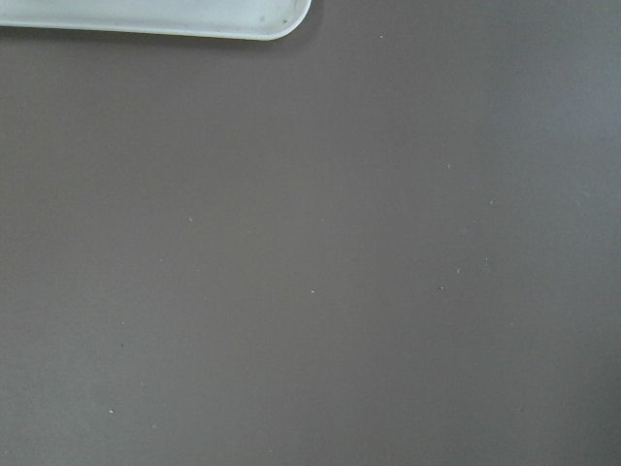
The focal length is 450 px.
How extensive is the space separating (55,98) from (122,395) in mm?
245

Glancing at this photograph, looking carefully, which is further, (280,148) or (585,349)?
(585,349)

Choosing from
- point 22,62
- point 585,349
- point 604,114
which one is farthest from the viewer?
point 585,349

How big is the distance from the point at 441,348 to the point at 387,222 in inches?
4.73

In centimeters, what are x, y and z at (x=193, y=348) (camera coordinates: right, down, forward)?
(-9.8, 9.4, 37.8)

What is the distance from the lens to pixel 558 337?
15.39 inches

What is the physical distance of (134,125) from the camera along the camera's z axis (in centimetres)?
34.6

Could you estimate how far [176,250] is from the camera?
0.36 m

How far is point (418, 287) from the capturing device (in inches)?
14.87

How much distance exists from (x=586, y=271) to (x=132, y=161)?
1.258ft

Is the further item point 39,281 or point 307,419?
point 307,419

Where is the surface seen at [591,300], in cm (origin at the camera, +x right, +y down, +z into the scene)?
(24.1, 5.6, 38.6)

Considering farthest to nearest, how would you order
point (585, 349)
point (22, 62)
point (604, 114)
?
point (585, 349) > point (604, 114) > point (22, 62)

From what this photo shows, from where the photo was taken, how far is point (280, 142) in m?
0.35

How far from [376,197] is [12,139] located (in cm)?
28.5

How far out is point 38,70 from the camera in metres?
0.34

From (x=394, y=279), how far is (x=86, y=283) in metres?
0.25

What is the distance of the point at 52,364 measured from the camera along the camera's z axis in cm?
37.6

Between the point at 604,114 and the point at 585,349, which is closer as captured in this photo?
the point at 604,114

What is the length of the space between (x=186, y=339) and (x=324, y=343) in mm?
115

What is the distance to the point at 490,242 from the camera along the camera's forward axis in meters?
0.37

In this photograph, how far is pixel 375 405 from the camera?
1.295 feet

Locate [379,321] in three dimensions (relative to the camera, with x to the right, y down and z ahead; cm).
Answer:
(5.8, 7.3, 38.2)
